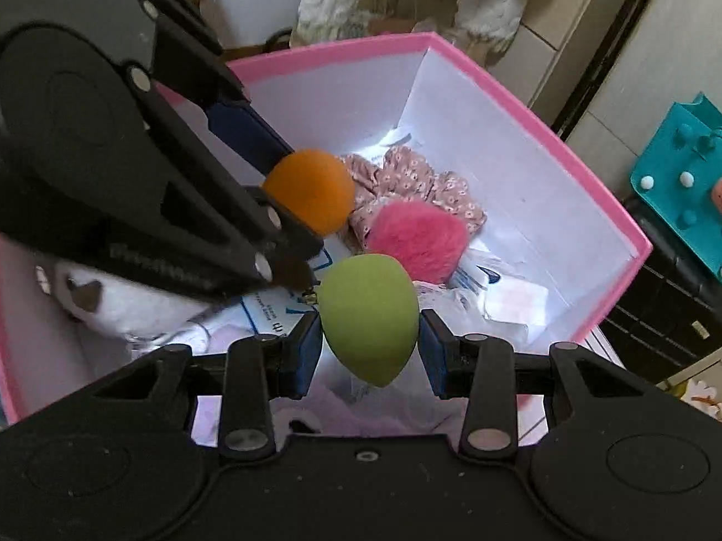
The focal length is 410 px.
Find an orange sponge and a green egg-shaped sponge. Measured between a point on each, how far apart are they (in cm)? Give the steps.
Orange sponge: at (312, 183), depth ≈ 16.8 cm
Green egg-shaped sponge: at (367, 303), depth ≈ 14.4 cm
Offset in the image plane ≈ 5.0 cm
Depth offset = 16.8 - 14.4 = 2.4 cm
Straight-line distance = √(offset in the image plane² + depth offset²) = √(5.0² + 2.4²) = 5.5 cm
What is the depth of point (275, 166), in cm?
17.9
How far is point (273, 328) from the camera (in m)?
0.210
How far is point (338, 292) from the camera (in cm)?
14.9
